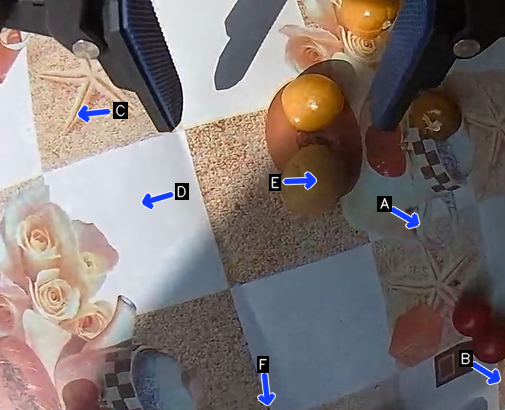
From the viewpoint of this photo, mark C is 0.143 m away.
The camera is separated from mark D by 0.146 m.
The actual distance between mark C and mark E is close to 0.098 m.
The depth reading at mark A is 0.161 m.
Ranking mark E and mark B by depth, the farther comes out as mark B.
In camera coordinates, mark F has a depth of 0.150 m.
